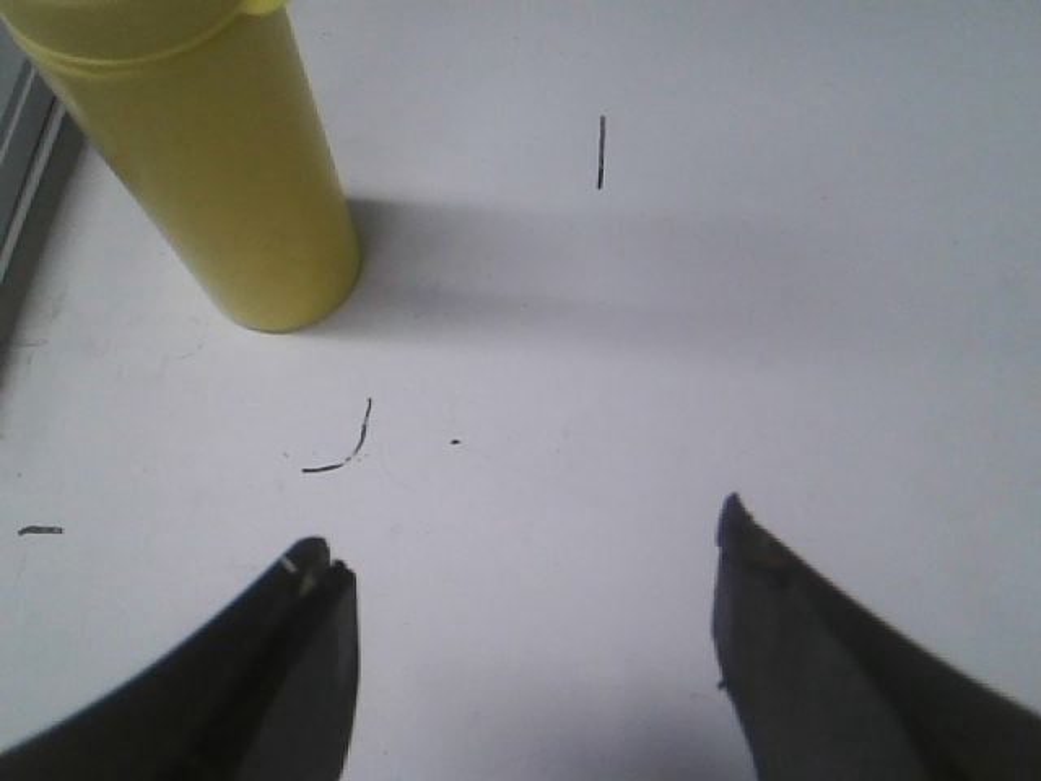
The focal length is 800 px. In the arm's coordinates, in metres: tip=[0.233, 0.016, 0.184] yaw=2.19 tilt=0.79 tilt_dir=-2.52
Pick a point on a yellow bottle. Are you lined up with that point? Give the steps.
Yellow bottle: pixel (213, 165)
Going straight down, the gripper lands at: (535, 676)
Offset right in the picture ≈ -0.085 m
Offset up in the picture ≈ 0.125 m
Picture right, in the arm's axes = (cos(yaw), sin(yaw)) = (cos(2.19), sin(2.19)) = (-0.580, 0.814)
Picture up, in the arm's axes = (-sin(yaw), cos(yaw)) = (-0.814, -0.580)
Move = offset right * picture right + offset up * picture up = -0.085 * (-0.580, 0.814) + 0.125 * (-0.814, -0.580) = (-0.052, -0.142) m
Target = tip + move = (0.233, 0.016) + (-0.052, -0.142) = (0.181, -0.126) m
Length of the move = sqrt((-0.052)^2 + (-0.142)^2) = 0.151 m
Lined up (within 0.02 m)? 0.151 >= 0.02, so no
